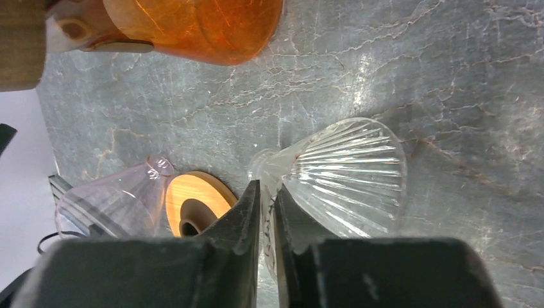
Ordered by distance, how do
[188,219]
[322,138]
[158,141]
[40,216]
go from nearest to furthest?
[322,138] → [188,219] → [158,141] → [40,216]

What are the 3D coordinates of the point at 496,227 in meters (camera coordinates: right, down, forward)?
(0.117, 0.038, 0.142)

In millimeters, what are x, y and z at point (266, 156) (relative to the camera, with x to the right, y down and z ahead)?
(-3, 1, 218)

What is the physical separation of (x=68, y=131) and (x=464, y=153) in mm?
556

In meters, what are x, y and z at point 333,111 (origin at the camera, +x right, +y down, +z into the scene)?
(0.040, -0.028, 0.177)

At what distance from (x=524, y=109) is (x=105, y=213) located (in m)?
0.54

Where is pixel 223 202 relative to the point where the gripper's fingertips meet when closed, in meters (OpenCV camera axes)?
(-0.041, 0.026, 0.100)

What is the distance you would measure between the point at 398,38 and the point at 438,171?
0.07 meters

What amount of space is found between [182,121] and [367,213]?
18.9cm

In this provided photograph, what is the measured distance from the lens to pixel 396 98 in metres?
0.15

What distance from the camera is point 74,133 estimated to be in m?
0.46

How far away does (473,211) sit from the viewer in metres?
0.15

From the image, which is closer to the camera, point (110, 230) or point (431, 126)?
point (431, 126)

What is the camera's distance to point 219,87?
229 millimetres

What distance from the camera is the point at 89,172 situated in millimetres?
465

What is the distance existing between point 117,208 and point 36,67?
1.303 ft

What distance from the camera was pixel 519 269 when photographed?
0.463 ft

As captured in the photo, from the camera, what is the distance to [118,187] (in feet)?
1.34

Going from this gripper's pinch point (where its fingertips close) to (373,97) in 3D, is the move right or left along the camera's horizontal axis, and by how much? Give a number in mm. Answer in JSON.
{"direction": "right", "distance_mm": 62}

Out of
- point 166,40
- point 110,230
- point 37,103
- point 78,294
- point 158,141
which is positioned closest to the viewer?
point 78,294

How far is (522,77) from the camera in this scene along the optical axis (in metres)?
0.12

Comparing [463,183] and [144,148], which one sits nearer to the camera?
[463,183]

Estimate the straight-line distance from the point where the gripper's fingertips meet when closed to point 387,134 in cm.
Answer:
7.6

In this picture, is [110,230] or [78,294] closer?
[78,294]

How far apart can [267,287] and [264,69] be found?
0.20 metres

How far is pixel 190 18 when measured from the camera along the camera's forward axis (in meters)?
0.14

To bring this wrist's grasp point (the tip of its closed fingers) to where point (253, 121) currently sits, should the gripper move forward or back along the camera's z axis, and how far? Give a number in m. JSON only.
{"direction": "forward", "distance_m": 0.069}
